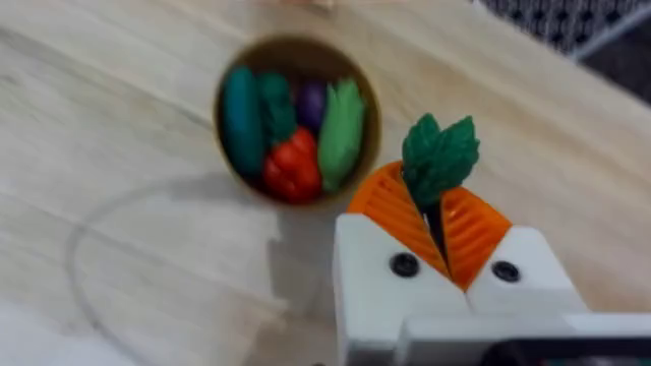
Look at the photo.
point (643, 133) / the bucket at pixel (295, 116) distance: 50.9cm
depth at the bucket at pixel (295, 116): 35.6cm
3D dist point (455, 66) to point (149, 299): 44.5cm
